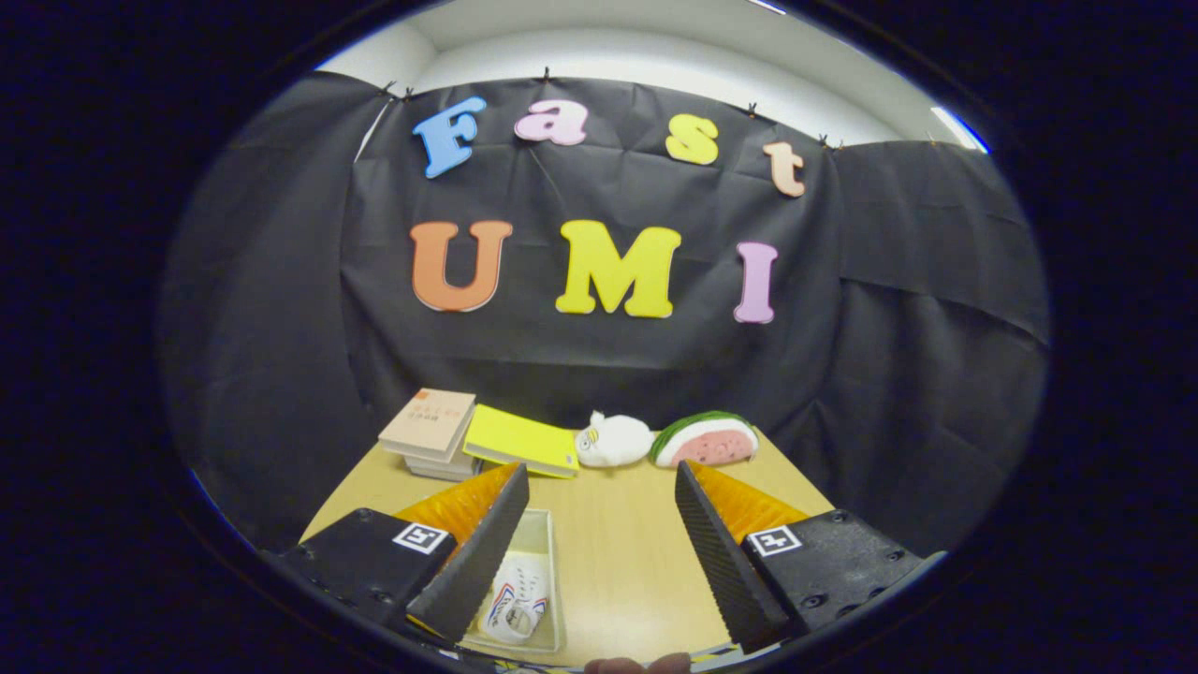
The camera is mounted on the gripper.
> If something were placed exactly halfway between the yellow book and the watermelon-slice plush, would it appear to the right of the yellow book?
Yes
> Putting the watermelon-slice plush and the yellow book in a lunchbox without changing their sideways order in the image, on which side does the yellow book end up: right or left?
Left
